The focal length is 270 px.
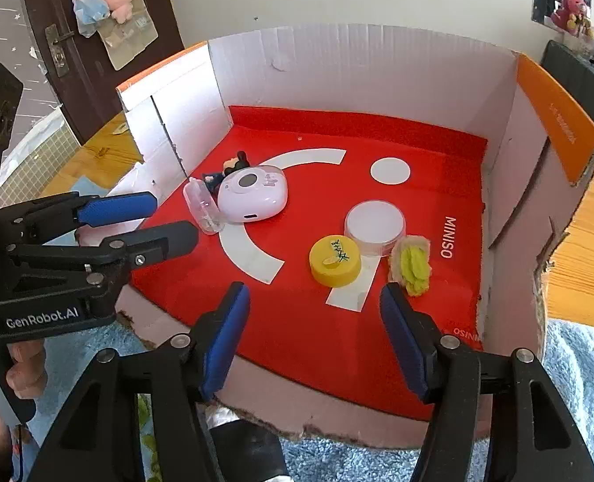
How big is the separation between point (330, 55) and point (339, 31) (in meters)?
0.023

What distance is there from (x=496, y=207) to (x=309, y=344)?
0.151 m

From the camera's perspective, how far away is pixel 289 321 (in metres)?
0.145

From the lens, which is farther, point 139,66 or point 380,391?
point 139,66

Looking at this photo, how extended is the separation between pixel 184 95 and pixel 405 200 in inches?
8.41

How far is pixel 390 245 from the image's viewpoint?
0.507 ft

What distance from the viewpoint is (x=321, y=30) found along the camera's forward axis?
0.167 metres

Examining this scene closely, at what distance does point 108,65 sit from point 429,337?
1479 millimetres

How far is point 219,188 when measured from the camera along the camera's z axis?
0.627ft

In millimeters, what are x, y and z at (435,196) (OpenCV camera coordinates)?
(101, -31, 179)

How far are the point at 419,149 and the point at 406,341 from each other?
0.597ft

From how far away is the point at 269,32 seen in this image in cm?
18.3

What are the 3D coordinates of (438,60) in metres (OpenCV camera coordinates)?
(0.100, -0.128, 0.143)

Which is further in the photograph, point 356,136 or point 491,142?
point 356,136

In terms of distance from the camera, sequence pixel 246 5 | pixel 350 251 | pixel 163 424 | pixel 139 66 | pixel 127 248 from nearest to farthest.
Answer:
pixel 163 424 < pixel 127 248 < pixel 350 251 < pixel 246 5 < pixel 139 66

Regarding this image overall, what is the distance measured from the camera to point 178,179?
0.244 meters

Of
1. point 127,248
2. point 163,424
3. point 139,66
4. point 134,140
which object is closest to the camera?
point 163,424

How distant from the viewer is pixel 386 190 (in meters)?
0.191

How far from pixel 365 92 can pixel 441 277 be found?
0.511 ft

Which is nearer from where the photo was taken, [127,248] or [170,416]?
[170,416]

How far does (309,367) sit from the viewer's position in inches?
4.95

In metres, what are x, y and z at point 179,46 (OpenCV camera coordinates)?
(-0.717, -1.109, 1.180)

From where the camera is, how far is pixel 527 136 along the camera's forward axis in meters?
0.106
